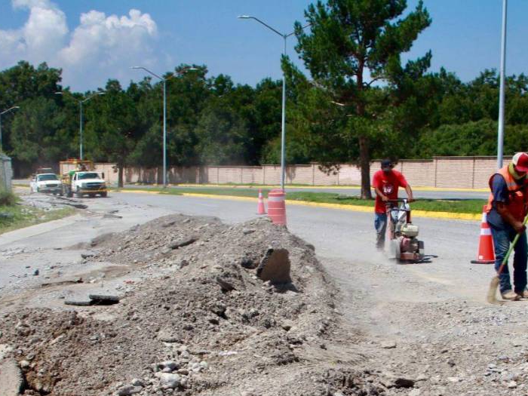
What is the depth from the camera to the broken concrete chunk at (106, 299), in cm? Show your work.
Edges: (89, 299), (120, 299)
True span across the line of sight ≈ 32.0 cm
Span in pixels = 120 - 89 = 31 px
Focal length ≈ 750 px
Distance = focal length * true span / span in pixels = 750 * 32.0 / 31 = 774.2 cm
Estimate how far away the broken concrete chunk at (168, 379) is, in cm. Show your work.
Edges: (158, 380), (182, 380)
True span across the line of sight ≈ 17.1 cm
Span in pixels = 182 - 158 = 24 px
Distance = focal length * true span / span in pixels = 750 * 17.1 / 24 = 534.4 cm
